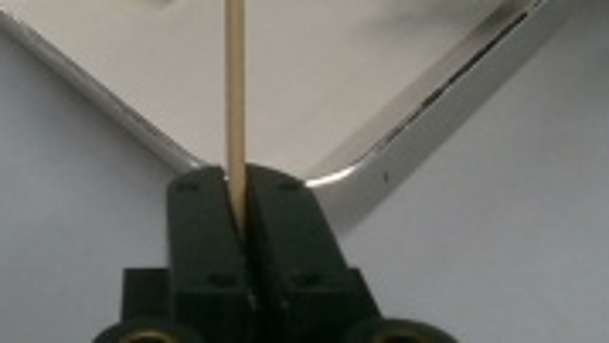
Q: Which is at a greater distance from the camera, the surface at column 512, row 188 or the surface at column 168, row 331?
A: The surface at column 512, row 188.
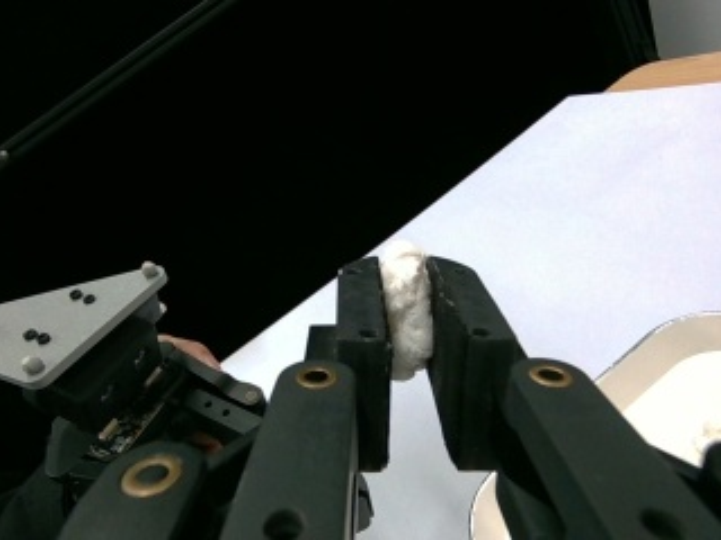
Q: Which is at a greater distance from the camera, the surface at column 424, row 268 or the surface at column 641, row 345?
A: The surface at column 641, row 345.
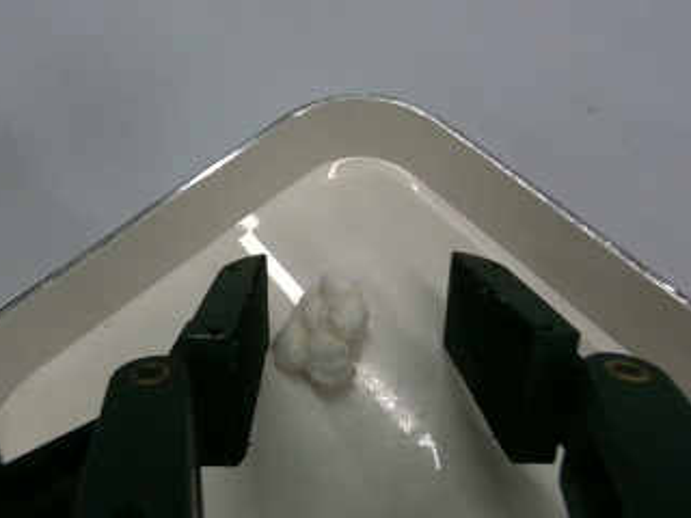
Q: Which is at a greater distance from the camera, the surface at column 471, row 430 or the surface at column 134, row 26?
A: The surface at column 134, row 26.
